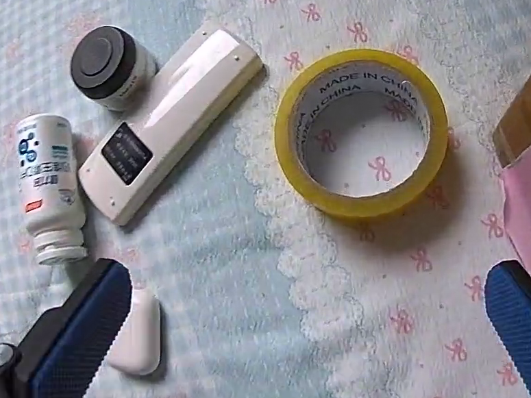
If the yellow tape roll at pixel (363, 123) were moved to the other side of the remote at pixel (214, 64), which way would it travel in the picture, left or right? Left.
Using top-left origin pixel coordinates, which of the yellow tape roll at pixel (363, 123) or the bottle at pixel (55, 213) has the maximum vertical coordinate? The bottle.
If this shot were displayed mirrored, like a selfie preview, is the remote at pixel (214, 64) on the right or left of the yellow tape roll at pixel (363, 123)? Right.
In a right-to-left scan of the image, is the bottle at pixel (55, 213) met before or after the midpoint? After.
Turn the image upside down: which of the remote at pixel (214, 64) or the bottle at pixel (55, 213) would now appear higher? The bottle.
